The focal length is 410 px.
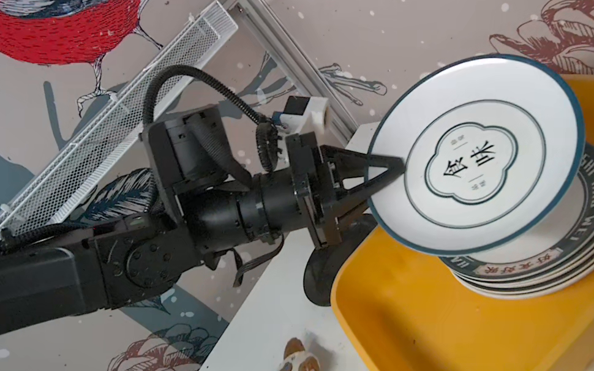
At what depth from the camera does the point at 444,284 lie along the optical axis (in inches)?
18.04

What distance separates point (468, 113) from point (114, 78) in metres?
0.575

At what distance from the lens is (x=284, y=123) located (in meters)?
0.416

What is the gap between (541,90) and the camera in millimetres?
327

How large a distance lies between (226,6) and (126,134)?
28.5cm

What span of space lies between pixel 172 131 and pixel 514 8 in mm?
448

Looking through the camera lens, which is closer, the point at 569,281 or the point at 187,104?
the point at 569,281

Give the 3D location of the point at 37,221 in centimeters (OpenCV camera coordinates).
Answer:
(-37.4, 4.9, 61.7)

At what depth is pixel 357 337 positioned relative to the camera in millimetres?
408

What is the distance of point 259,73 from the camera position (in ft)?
2.740

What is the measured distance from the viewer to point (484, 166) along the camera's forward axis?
1.134 feet

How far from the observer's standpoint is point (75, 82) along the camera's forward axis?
67.7 centimetres

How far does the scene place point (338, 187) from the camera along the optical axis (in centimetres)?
37.4

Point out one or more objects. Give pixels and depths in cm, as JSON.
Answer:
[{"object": "white plate", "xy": [476, 156], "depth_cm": 35.8}]

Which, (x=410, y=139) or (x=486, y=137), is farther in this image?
(x=410, y=139)

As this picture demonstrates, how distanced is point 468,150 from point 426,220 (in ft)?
0.233

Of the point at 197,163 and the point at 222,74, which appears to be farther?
the point at 222,74

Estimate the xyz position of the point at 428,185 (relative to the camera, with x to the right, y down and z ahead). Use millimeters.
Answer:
(124, 0, 380)
